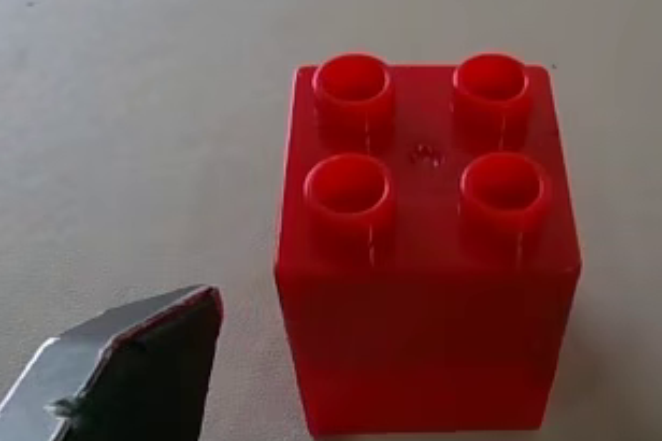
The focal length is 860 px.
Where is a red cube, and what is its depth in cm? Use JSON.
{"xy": [424, 246], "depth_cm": 10.0}
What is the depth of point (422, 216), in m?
0.102
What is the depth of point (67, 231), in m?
0.140
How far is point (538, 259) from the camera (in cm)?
9.9
